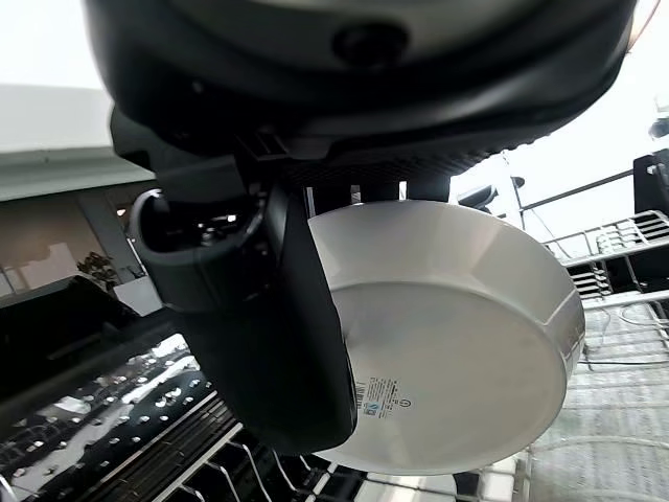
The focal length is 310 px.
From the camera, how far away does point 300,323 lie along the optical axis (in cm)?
6.4

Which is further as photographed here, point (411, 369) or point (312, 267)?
point (411, 369)

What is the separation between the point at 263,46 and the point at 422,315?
79mm

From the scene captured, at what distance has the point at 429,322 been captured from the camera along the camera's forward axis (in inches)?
3.83

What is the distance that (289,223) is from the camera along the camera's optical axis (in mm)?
61

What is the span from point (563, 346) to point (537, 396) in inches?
0.99

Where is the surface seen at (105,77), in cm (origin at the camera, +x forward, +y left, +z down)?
(4.8, 3.5, -2.8)

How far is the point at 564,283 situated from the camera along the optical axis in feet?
0.356

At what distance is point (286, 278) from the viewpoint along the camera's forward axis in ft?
0.196

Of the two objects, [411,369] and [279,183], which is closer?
[279,183]

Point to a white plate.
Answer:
(451,346)

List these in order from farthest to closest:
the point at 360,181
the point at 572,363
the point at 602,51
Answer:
1. the point at 572,363
2. the point at 360,181
3. the point at 602,51

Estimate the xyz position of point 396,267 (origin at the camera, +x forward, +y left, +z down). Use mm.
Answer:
(91, -18, 2)

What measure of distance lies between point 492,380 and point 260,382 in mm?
85

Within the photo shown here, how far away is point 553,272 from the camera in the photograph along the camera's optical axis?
10.7 centimetres

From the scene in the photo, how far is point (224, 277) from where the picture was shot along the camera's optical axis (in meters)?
0.055

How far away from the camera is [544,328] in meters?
0.097

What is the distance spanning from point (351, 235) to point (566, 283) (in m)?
0.077
